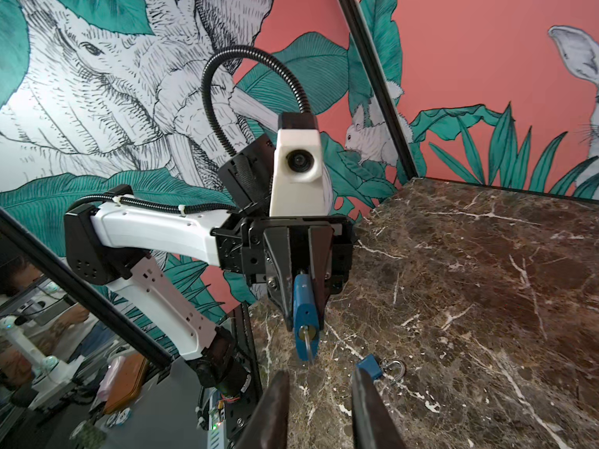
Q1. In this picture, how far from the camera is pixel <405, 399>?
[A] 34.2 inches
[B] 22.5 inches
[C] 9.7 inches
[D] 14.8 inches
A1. [D] 14.8 inches

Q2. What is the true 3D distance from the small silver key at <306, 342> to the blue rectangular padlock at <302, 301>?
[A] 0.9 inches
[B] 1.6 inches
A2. [A] 0.9 inches

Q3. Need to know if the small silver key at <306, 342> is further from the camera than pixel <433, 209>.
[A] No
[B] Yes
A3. [A] No

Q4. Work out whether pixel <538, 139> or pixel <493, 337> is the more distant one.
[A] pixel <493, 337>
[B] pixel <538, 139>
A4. [B] pixel <538, 139>

